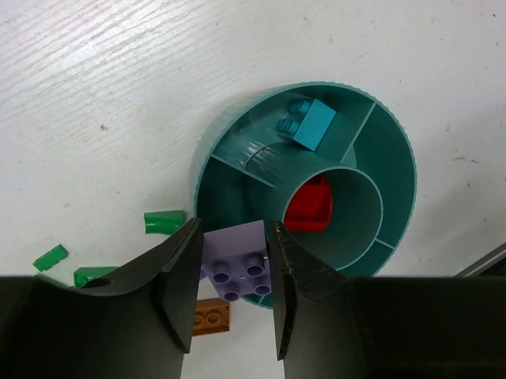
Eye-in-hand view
Question: If I pad the canvas so the round teal divided bowl seen at 399,170 ends up centred, which side needs the extra padding, left or right?
Answer: right

Question: Which half of the photo would you search to find the part of the round teal divided bowl seen at 399,170, right or left?
Answer: right

